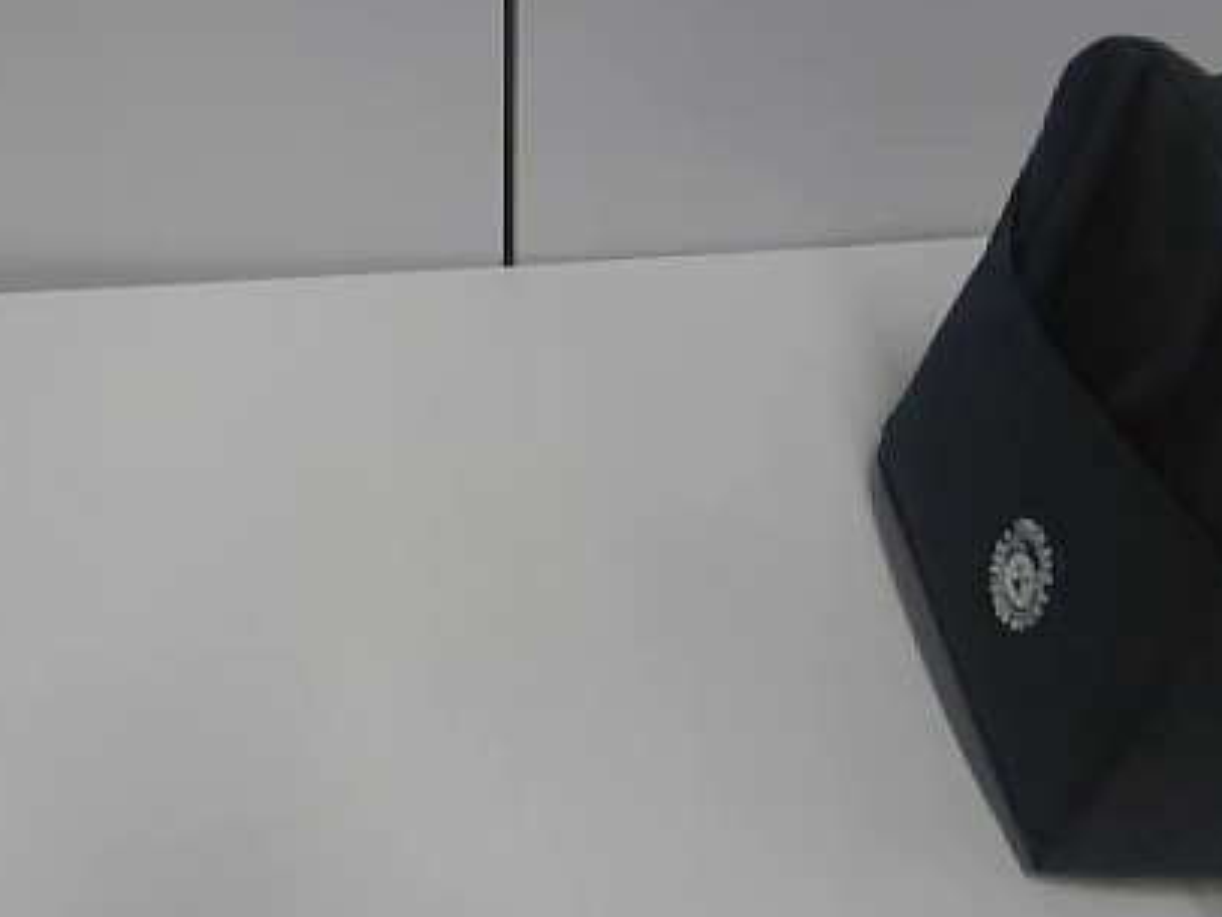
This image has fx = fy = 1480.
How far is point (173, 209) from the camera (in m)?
0.689
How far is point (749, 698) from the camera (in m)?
0.495
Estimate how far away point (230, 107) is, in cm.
66.0
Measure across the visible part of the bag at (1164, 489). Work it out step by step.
True size ~ 23.3 cm
Edge pixels: (1164, 46), (1164, 882)
Size in pixels = 882 - 46 = 836 px
